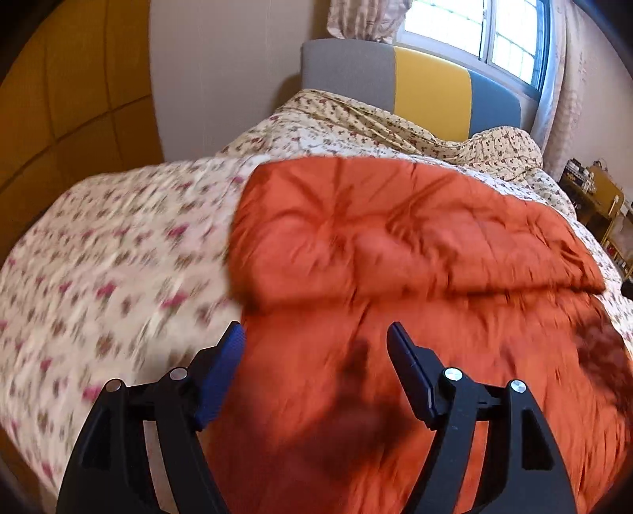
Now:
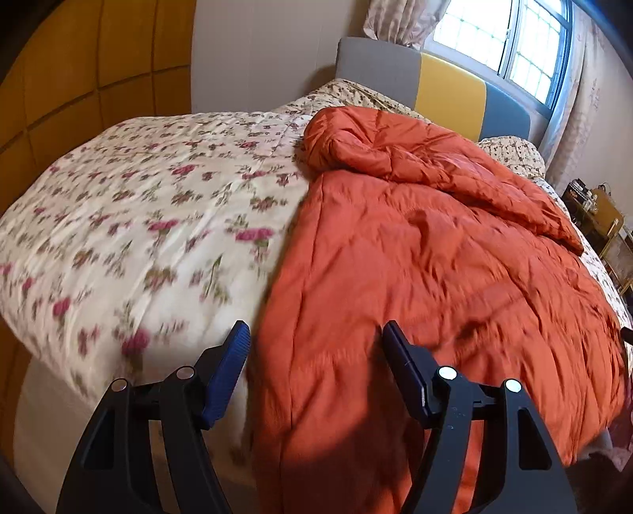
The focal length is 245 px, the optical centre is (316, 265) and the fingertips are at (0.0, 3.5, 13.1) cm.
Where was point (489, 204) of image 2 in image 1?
[502, 292]
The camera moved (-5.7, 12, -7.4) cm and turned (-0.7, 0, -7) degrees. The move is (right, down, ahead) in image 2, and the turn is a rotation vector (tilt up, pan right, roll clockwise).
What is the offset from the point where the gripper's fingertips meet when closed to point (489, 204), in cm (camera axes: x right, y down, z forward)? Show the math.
In image 1: (502, 292)
Lens distortion: too large to triangulate
Estimated depth ≈ 24.5 cm
Right of the camera ≈ 21.8 cm
Down from the camera ≈ -7.6 cm
From the fingertips = (right, down, depth) - fingertips = (21.8, -7.6, 24.5) - (0.0, 3.5, 13.1) = (21.8, -11.1, 11.4) cm
Would closing now pinch that exact spot? no
